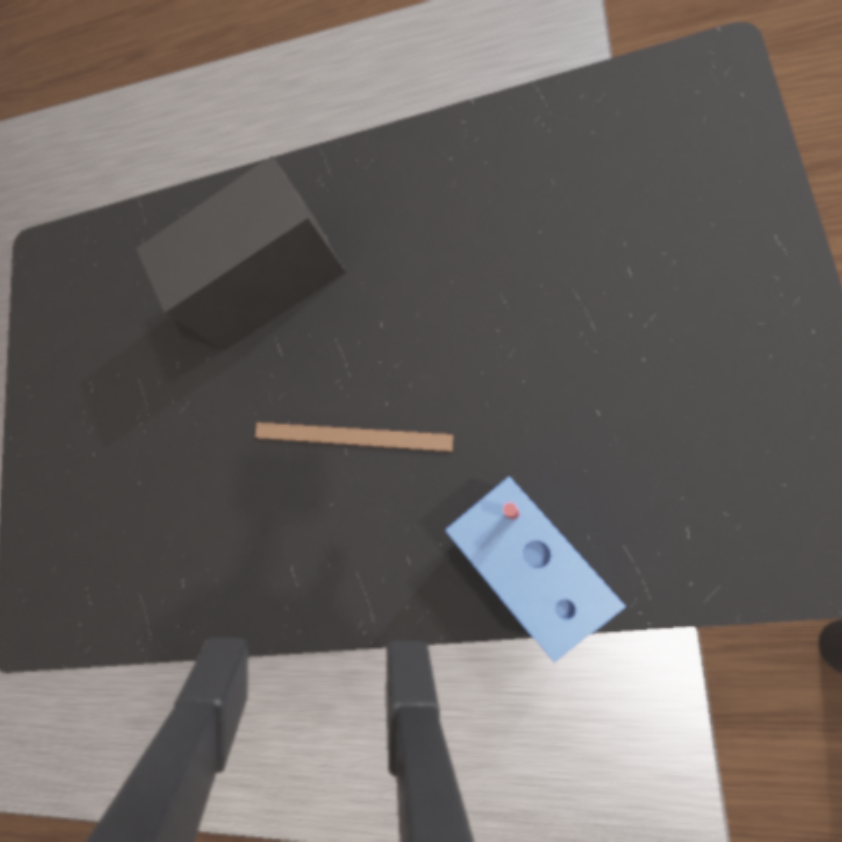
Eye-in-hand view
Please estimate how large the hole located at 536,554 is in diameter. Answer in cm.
1.2 centimetres

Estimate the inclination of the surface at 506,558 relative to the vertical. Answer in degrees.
90°

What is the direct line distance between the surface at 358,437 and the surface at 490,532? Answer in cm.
12.3 centimetres

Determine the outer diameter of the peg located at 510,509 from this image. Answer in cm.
0.6 centimetres

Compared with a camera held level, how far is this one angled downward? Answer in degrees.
74°

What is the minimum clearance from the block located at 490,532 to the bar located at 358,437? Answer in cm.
4.1 centimetres

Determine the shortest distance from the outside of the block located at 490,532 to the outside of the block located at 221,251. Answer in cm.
18.1 centimetres

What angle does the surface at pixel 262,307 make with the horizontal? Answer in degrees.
90°

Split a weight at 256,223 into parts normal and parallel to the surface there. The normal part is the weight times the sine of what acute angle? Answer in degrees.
90°

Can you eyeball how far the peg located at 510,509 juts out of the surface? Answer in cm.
3.3 centimetres

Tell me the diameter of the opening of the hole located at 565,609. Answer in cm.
0.9 centimetres

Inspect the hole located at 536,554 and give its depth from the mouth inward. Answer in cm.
0.9 centimetres

